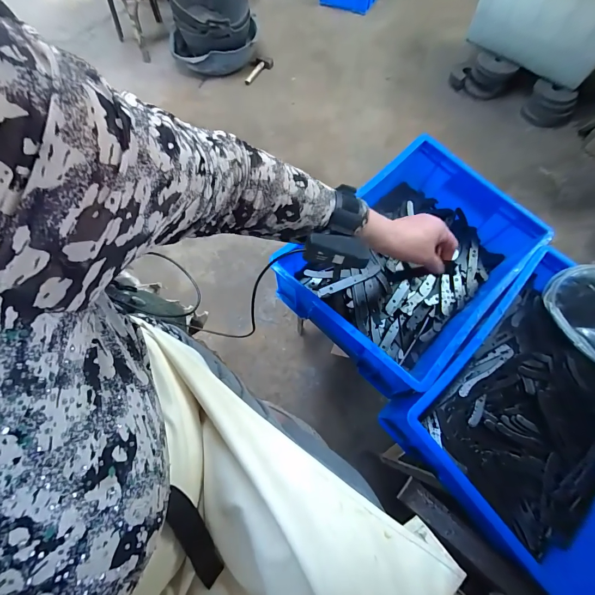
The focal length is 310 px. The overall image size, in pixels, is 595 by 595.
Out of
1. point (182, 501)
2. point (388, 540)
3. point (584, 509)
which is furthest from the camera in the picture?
point (584, 509)

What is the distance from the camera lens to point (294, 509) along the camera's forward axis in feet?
1.019

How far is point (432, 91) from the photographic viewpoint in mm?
1782

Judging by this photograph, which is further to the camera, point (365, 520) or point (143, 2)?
point (143, 2)

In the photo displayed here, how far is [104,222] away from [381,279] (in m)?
0.474

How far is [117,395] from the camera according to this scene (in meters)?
0.177

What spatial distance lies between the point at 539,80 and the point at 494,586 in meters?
2.180

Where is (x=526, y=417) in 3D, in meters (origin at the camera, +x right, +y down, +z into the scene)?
(0.372, 0.194, 0.508)

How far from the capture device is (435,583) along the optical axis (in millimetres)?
315

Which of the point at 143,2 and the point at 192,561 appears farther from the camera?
the point at 143,2

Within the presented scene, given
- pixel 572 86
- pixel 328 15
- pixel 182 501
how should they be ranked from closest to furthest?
pixel 182 501 → pixel 572 86 → pixel 328 15

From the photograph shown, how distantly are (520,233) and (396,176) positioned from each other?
268mm

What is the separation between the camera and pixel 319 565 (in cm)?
29.6

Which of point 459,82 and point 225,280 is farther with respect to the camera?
point 459,82

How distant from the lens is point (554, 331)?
21.35 inches

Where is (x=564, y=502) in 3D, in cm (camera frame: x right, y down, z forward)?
(39.0, 29.8, 45.6)

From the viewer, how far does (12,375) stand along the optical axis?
0.403 feet

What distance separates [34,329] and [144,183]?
0.304 feet

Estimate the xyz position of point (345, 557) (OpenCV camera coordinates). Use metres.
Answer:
(0.047, 0.253, 0.305)

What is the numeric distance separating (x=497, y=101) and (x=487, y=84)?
119 mm

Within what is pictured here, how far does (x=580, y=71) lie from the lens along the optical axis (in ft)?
5.003

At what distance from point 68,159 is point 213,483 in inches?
12.37

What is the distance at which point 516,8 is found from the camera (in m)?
1.531
